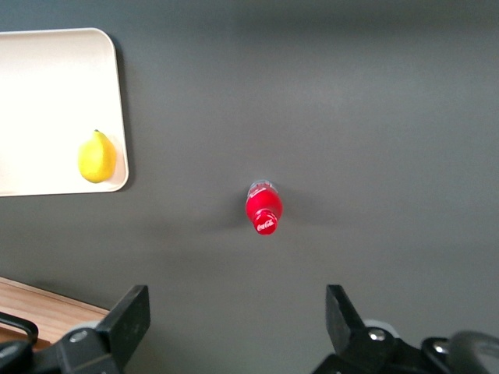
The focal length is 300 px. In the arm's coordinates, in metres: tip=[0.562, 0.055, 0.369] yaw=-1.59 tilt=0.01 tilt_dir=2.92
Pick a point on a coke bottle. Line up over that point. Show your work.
Coke bottle: pixel (263, 206)
Going straight down, the gripper lands at: (247, 198)
Error right in the picture ≈ 0.021 m
Error up in the picture ≈ -0.002 m
Picture right, in the arm's axes = (cos(yaw), sin(yaw)) = (cos(-1.59), sin(-1.59)) = (-0.019, -1.000)
Picture up, in the arm's axes = (-sin(yaw), cos(yaw)) = (1.000, -0.019)
Move = error right · picture right + error up · picture up = 0.021 · (-0.019, -1.000) + (-0.002) · (1.000, -0.019) = (-0.002, -0.021) m
Target = tip + move = (0.562, 0.055) + (-0.002, -0.021) = (0.560, 0.034) m
Distance to move = √((-0.002)² + (-0.021)²) = 0.021 m
Lined up to begin with (within 0.02 m)? 0.021 ≥ 0.02, so no
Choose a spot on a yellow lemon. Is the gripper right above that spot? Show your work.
Yellow lemon: pixel (97, 157)
Going straight down, the gripper lands at: (247, 198)
Error right in the picture ≈ -0.239 m
Error up in the picture ≈ 0.059 m
Picture right, in the arm's axes = (cos(yaw), sin(yaw)) = (cos(-1.59), sin(-1.59)) = (-0.019, -1.000)
Picture up, in the arm's axes = (-sin(yaw), cos(yaw)) = (1.000, -0.019)
Move = error right · picture right + error up · picture up = -0.239 · (-0.019, -1.000) + 0.059 · (1.000, -0.019) = (0.064, 0.238) m
Target = tip + move = (0.562, 0.055) + (0.064, 0.238) = (0.626, 0.293) m
Distance to move = √(0.064² + 0.238²) = 0.246 m
Lined up (within 0.02 m)? 0.246 ≥ 0.02, so no
